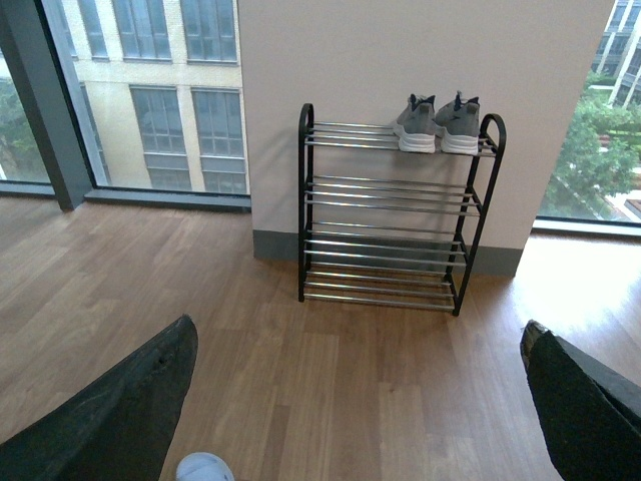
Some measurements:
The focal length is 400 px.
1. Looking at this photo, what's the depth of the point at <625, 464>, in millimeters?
About 69 millimeters.
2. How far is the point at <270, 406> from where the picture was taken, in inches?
Around 35.5 inches.
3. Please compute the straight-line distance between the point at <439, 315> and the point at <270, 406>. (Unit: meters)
Around 0.564 meters.
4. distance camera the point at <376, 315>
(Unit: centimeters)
It's about 117.2 centimeters away.
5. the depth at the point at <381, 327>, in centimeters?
Estimated at 112.7 centimeters.
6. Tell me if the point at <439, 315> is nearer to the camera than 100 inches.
Yes.
